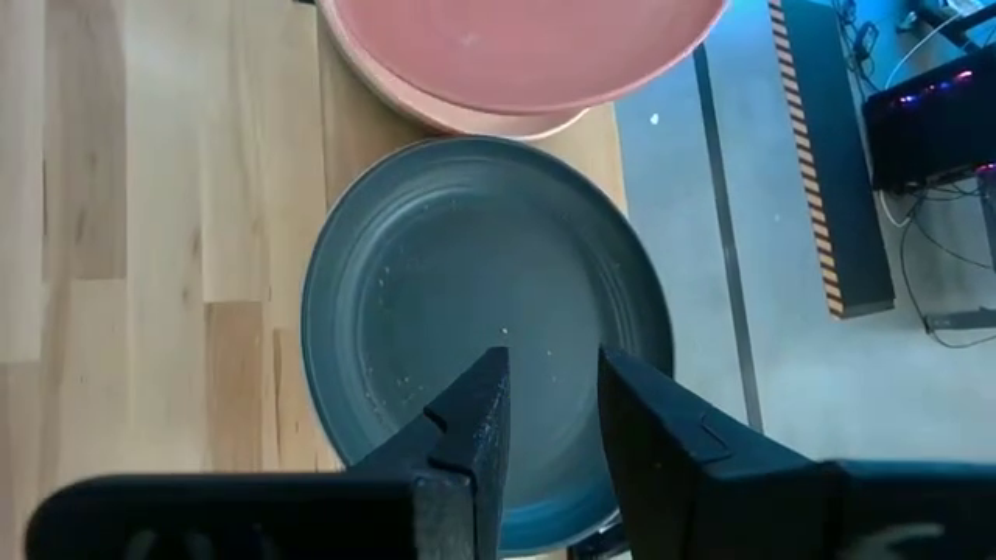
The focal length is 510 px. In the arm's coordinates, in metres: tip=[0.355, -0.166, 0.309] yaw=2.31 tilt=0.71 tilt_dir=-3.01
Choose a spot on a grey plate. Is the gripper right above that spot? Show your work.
Grey plate: pixel (478, 255)
Where the gripper would land: (403, 377)
Offset right in the picture ≈ 0.037 m
Offset up in the picture ≈ 0.062 m
Picture right, in the arm's axes = (cos(yaw), sin(yaw)) = (cos(2.31), sin(2.31)) = (-0.674, 0.739)
Picture up, in the arm's axes = (-sin(yaw), cos(yaw)) = (-0.739, -0.674)
Move = offset right · picture right + offset up · picture up = 0.037 · (-0.674, 0.739) + 0.062 · (-0.739, -0.674) = (-0.071, -0.014) m
Target = tip + move = (0.355, -0.166) + (-0.071, -0.014) = (0.284, -0.180) m
Length of the move = √((-0.071)² + (-0.014)²) = 0.072 m
Lined up (within 0.02 m)? 0.072 ≥ 0.02, so no
